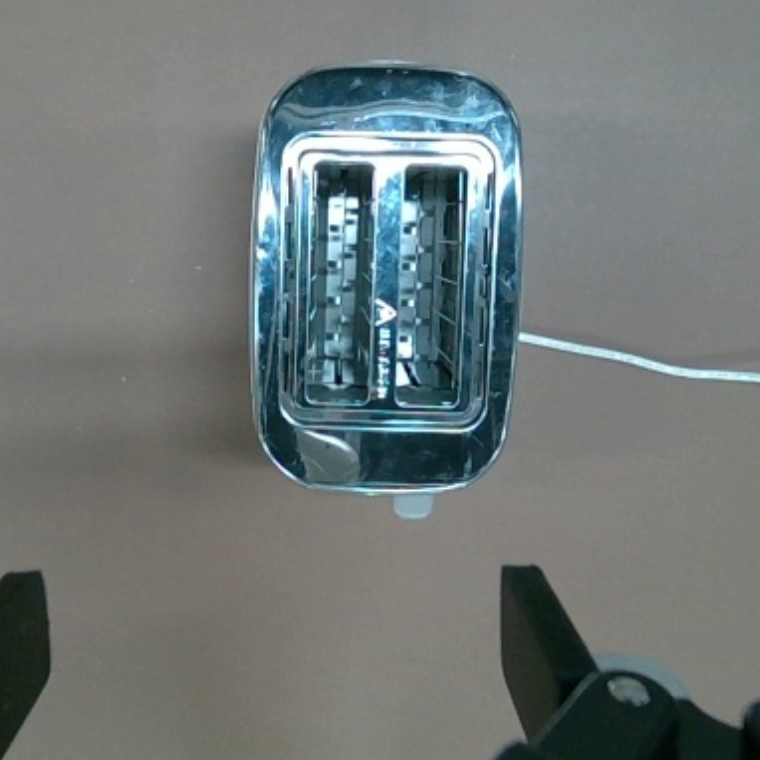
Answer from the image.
**Question:** Robot: what's my move to the toaster at (386, 299) in my own frame, on all axes? Measure in cm.
**Answer:** right 4.9; up 2.8; forward 28.3

